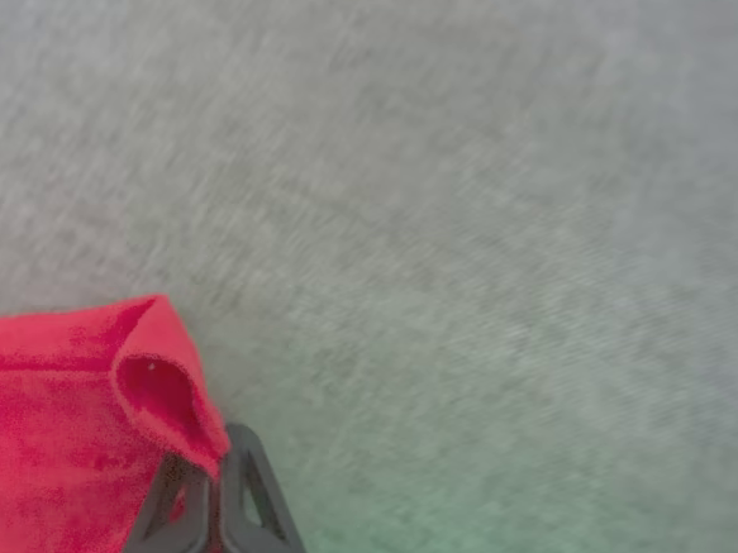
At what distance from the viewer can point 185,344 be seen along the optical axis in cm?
9.5

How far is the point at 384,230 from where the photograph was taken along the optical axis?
0.114 m

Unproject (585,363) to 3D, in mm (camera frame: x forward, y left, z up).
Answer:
(118, -36, -15)

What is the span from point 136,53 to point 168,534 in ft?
0.277

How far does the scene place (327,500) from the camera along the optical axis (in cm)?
9.8

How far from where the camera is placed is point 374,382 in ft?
0.348

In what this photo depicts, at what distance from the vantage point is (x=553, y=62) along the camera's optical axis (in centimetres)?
13.6

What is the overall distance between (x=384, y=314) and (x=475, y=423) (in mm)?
23

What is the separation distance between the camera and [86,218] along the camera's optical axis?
10.0cm

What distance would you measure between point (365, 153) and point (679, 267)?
6.0 centimetres

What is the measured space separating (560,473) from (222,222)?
7.0 cm

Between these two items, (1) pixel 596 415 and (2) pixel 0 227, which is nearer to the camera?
(2) pixel 0 227

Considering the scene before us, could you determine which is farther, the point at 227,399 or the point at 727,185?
the point at 727,185

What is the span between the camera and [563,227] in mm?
125

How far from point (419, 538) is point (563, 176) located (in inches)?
2.76

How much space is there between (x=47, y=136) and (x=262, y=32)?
0.044 metres

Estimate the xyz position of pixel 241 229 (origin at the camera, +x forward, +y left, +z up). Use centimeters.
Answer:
(10.7, 2.2, 0.8)

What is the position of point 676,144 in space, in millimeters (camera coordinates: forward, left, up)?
(138, -56, 24)

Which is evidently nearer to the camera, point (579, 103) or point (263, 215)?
point (263, 215)

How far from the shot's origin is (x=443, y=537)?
102 millimetres

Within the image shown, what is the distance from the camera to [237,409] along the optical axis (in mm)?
98
